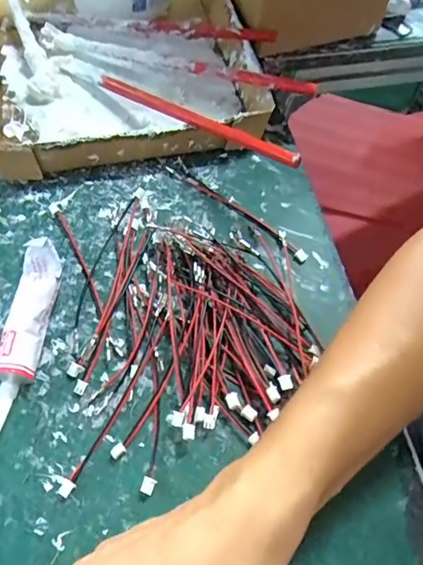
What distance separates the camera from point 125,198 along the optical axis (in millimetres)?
371

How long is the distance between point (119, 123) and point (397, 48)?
1.016 feet

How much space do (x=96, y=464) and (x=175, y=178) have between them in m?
0.225

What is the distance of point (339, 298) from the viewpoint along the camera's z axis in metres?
0.340

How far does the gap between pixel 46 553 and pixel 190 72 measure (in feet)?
1.263

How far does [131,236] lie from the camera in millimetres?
351

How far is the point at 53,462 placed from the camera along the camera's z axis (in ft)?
0.910

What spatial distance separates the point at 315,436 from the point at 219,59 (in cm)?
40.4

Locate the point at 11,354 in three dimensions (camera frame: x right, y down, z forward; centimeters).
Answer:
(-12.3, 4.4, 28.2)

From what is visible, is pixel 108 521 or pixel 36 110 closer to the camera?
pixel 108 521

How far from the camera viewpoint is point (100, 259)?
0.342 m

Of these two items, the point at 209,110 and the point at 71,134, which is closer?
the point at 71,134

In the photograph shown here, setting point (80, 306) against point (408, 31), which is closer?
point (80, 306)

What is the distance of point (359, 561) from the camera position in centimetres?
26.7

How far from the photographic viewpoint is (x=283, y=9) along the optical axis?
0.471 m

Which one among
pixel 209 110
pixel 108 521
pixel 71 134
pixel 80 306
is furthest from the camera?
pixel 209 110

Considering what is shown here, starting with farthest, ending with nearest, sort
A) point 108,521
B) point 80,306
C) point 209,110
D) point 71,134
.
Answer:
point 209,110 → point 71,134 → point 80,306 → point 108,521

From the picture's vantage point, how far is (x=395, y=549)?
272mm

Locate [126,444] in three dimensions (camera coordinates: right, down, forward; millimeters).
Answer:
(-52, 98, 284)

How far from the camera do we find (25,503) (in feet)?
0.877

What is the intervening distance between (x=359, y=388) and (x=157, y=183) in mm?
239

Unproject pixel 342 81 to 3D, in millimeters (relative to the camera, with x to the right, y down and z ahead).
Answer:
(147, -225, 512)

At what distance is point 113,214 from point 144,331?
0.101 m
